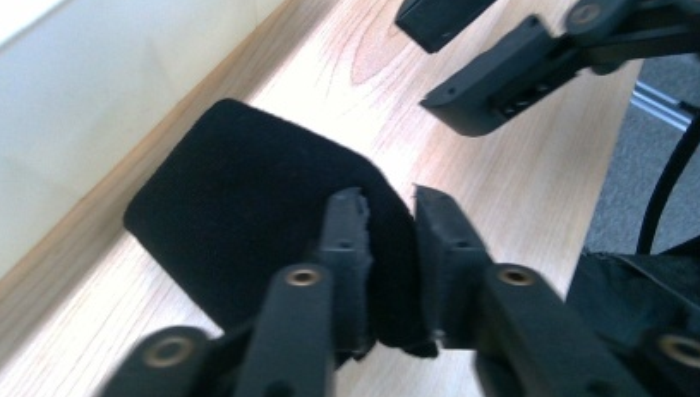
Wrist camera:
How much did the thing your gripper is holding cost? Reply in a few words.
Can't tell from the photo.

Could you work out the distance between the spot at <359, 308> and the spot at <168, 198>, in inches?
2.4 in

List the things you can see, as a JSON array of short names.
["black cloth", "gripper jaws", "second gripper", "wooden table", "white panel", "black cable", "grey floor", "dark fabric"]

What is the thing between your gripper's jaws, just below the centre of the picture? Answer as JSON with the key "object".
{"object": "black cloth"}

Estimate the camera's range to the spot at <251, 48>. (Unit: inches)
7.5 in

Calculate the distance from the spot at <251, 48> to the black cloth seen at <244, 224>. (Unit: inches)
4.9 in

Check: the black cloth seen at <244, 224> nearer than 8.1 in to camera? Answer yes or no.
yes

